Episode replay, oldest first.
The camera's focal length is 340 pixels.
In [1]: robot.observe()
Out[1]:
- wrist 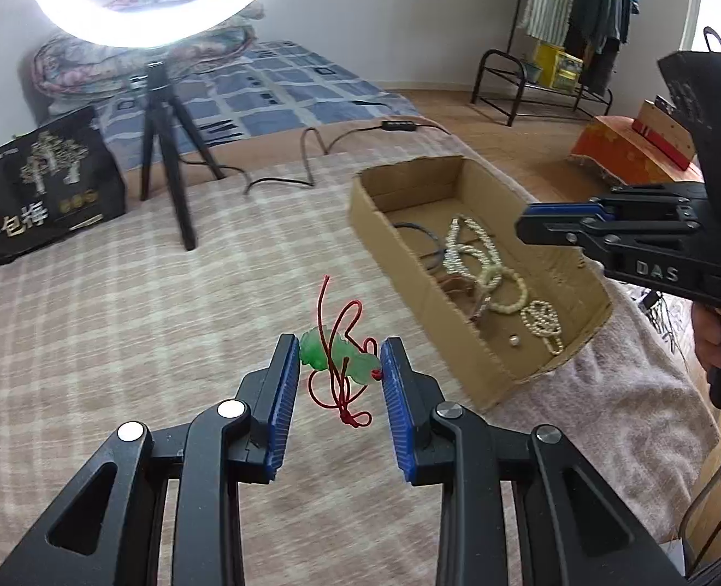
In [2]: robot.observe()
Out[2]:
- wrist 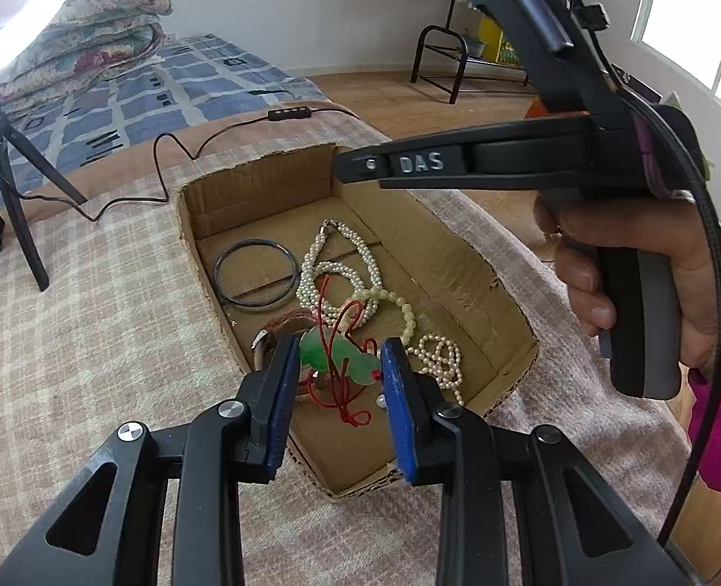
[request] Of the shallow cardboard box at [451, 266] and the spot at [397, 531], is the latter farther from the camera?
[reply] no
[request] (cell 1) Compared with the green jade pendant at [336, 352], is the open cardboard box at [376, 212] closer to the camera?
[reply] no
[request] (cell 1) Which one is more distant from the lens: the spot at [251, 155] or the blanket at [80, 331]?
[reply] the spot at [251, 155]
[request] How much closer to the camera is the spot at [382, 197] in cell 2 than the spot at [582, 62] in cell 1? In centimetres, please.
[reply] 118.1 cm
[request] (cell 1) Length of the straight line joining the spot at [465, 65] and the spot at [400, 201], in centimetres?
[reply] 196.8 cm
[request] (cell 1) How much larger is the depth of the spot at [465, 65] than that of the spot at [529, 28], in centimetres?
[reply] 48.7 cm
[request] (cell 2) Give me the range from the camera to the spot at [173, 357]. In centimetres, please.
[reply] 21.5 cm
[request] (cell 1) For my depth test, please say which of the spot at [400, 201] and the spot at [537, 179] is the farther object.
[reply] the spot at [537, 179]
